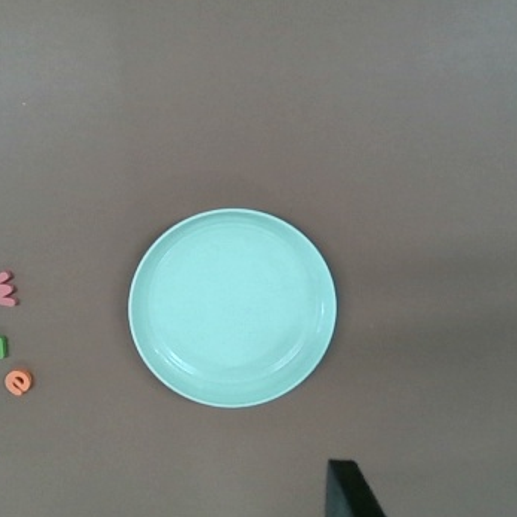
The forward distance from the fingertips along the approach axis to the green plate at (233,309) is 406 millimetres.
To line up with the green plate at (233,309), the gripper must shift right.
